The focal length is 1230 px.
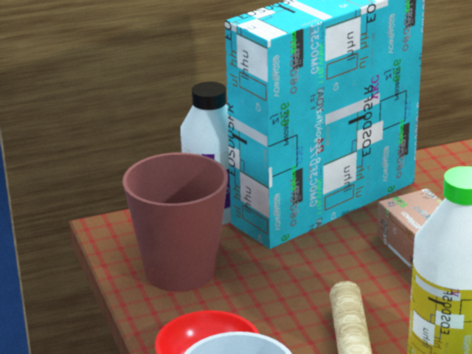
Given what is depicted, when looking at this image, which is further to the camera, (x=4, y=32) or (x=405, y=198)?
(x=4, y=32)

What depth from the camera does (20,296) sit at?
7.445 ft

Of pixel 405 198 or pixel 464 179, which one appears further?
pixel 405 198

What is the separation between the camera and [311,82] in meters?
1.022

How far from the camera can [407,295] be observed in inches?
39.69

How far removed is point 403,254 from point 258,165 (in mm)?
145

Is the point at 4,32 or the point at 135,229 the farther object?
the point at 4,32

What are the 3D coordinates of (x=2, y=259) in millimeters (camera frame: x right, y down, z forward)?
(-449, 160, 2374)

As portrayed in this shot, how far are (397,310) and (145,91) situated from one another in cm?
55.8

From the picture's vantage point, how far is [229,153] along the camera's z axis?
1071mm

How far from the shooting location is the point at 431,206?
1059 mm

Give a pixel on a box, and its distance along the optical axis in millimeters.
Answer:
(320,110), 1042 millimeters

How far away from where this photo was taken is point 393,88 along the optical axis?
1091 mm

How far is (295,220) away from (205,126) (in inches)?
4.49

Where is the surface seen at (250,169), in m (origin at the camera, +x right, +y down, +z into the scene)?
(0.012, -0.007, 1.053)

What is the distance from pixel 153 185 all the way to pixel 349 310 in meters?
0.203

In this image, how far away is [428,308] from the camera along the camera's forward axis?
857 millimetres

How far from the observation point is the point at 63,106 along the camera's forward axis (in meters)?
1.425
